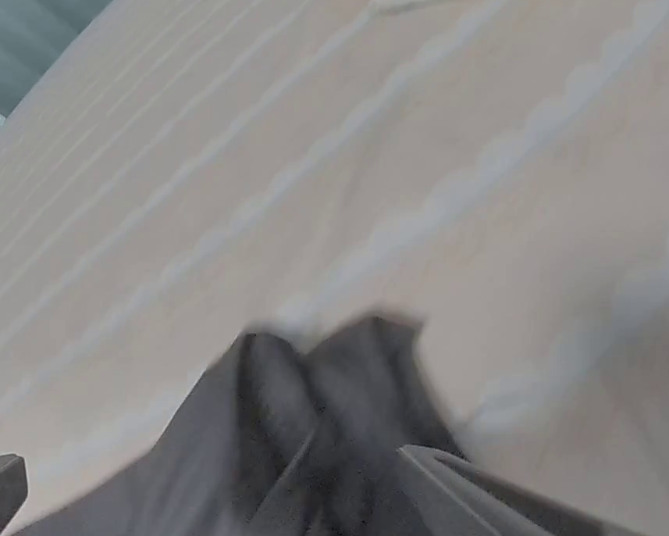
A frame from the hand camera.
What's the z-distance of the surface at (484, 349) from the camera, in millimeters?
145 millimeters.
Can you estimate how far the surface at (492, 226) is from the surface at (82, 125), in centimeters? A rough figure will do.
51 centimeters.
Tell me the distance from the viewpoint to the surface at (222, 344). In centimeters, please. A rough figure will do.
19 centimeters.
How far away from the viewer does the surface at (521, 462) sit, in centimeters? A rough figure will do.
12 centimeters.
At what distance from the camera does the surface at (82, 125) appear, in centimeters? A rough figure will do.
44 centimeters.
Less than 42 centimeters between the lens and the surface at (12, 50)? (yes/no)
No.
